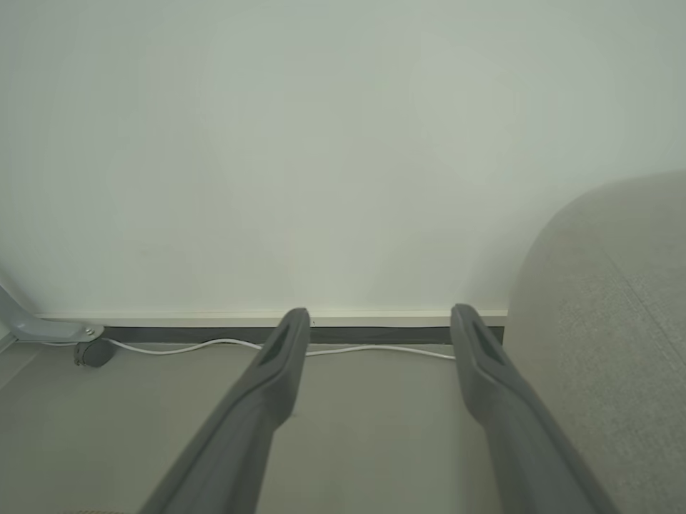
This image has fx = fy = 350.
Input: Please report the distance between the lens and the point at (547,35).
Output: Somewhere near 35.1 centimeters.
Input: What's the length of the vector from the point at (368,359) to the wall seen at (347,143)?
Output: Roughly 36.4 centimeters in a straight line.
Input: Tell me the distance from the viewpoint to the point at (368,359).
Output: About 61.7 centimeters from the camera.
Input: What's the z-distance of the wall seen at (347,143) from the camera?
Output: Roughly 45.9 centimeters from the viewpoint.
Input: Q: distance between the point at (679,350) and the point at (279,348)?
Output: approx 17.6 centimeters
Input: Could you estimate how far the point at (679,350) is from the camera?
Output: 14.1 centimeters from the camera.
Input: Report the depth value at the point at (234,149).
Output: I'd estimate 49.7 centimeters.
